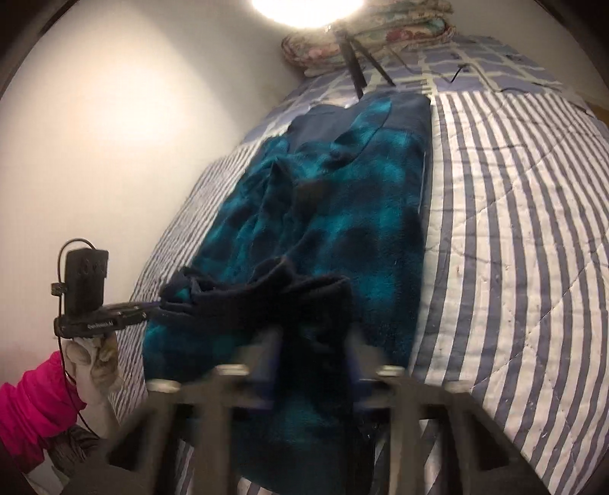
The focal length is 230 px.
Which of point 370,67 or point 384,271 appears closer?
point 384,271

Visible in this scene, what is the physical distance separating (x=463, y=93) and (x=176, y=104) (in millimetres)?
756

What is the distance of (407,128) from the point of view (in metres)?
0.213

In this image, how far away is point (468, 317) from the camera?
0.415 ft

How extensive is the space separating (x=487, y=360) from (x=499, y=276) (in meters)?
0.061

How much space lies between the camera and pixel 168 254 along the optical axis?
43.8 centimetres

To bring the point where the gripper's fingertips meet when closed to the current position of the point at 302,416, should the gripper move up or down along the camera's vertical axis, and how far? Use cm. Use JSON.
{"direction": "down", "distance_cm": 5.7}

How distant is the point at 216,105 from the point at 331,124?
1.830ft

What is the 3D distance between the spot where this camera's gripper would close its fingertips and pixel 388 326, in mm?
50

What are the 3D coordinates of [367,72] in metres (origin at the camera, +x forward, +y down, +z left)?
(0.535, -0.597, -0.195)

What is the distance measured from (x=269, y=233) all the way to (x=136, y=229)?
516mm

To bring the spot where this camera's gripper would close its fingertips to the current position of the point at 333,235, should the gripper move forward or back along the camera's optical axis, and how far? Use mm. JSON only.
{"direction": "forward", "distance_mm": 59}

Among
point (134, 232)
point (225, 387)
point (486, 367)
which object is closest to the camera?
point (225, 387)

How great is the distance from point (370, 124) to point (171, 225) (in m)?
0.513

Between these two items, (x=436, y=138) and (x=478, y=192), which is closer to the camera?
(x=478, y=192)

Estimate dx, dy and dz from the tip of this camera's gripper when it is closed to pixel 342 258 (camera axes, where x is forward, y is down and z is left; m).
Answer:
(0.044, -0.040, -0.026)

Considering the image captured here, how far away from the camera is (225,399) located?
0.198 feet

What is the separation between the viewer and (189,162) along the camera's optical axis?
61.0 centimetres

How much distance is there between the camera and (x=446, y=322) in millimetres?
134

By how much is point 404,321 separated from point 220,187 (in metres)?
0.462

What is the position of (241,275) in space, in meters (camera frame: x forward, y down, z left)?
(0.234, 0.012, 0.065)

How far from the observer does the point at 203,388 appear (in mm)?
65

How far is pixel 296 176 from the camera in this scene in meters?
0.229

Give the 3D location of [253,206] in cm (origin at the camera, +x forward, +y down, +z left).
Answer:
(27.8, -7.0, 6.4)

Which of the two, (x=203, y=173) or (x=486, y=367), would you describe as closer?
(x=486, y=367)

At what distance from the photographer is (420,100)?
0.250 meters

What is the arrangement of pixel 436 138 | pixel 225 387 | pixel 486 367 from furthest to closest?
1. pixel 436 138
2. pixel 486 367
3. pixel 225 387
